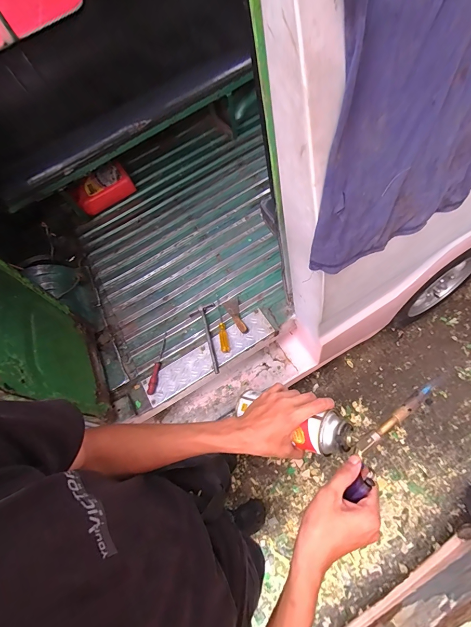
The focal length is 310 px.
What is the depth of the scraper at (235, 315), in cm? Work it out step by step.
Opposite edges: (228, 300), (245, 333)
Actual size: about 13.0 cm
Apparent size = sqrt((245 - 228)^2 + (333 - 300)^2) = 37 px
Depth = focal length * actual size / apparent size = 310 * 13.0 / 37 = 108.9 cm
